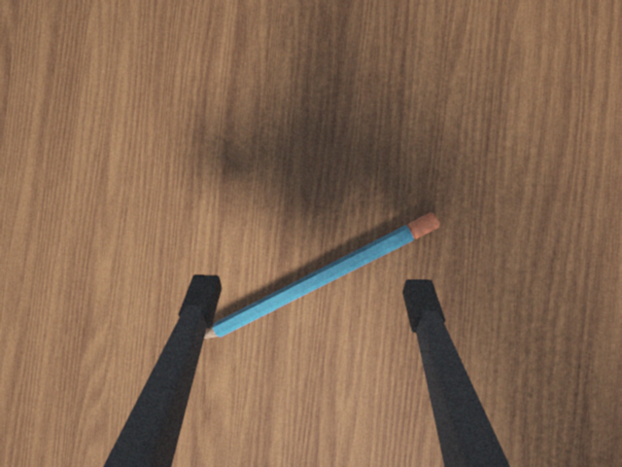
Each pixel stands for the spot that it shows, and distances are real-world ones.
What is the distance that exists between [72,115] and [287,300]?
171mm

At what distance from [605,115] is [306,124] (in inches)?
5.27

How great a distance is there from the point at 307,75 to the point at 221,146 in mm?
59

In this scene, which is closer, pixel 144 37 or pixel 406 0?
pixel 406 0

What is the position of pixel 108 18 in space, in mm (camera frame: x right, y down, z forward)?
(-120, -127, 201)

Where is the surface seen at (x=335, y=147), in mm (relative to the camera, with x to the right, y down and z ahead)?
(12, -43, 171)

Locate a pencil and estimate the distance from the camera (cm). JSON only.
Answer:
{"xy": [325, 275], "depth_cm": 16.2}

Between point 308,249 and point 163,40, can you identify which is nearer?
point 308,249

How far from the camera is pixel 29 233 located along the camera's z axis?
0.674 ft

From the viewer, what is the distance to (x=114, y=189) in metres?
0.20

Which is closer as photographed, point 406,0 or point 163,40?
point 406,0

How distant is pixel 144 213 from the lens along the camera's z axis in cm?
19.0

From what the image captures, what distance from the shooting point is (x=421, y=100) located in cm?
16.3

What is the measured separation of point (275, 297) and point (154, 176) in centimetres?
9.8

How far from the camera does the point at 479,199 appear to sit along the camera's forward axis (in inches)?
6.16

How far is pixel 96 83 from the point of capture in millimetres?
200

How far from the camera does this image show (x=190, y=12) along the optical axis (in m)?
0.19

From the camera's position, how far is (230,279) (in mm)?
179
